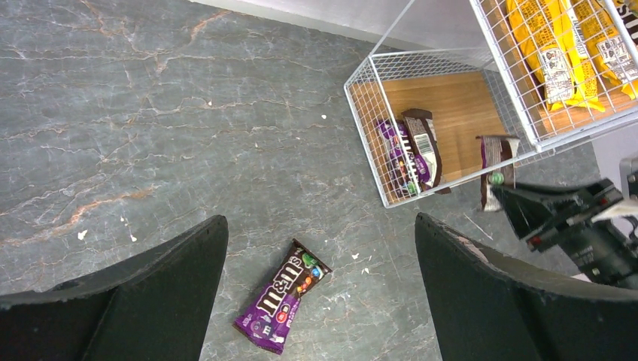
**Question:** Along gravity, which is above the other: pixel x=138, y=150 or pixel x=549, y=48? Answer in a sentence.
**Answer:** Pixel x=549, y=48 is higher.

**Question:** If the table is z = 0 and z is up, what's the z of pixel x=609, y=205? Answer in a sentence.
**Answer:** Its height is 0.212m.

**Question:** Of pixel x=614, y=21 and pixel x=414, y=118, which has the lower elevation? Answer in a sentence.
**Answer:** Pixel x=414, y=118 is lower.

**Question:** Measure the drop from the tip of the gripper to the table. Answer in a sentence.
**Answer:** The tips are 0.266m up.

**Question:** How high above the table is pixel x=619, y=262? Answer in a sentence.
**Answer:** It's 0.197m up.

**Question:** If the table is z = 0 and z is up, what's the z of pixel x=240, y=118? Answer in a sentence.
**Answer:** It's 0.000m up.

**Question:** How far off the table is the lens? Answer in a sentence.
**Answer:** It's 0.406m up.

